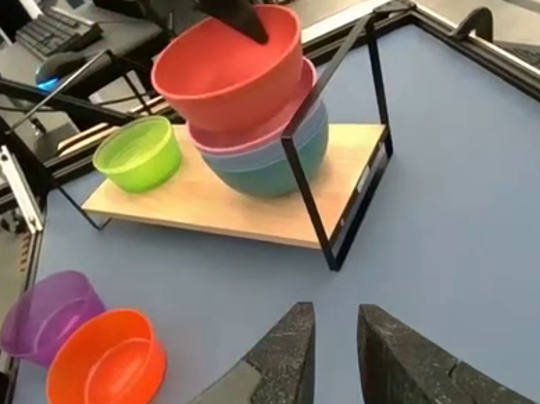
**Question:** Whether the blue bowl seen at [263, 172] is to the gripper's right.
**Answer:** no

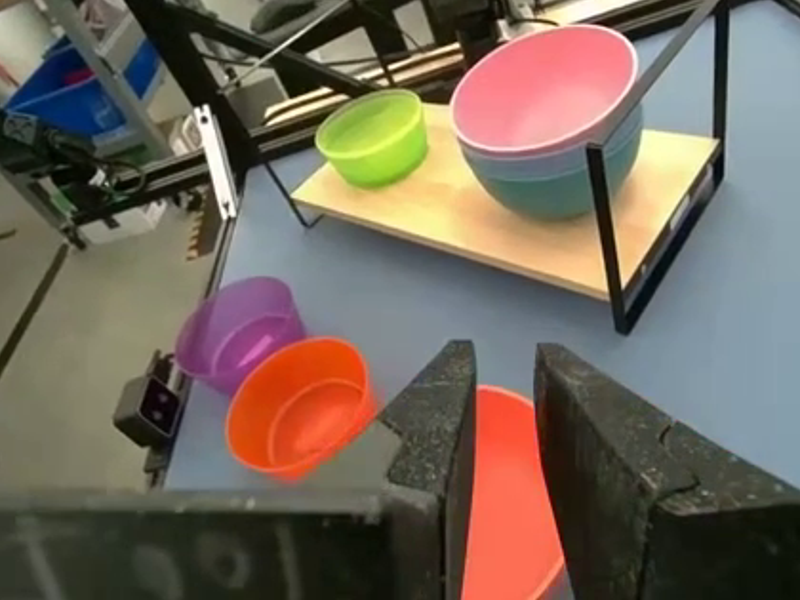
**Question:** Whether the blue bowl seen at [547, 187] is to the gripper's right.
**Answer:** yes

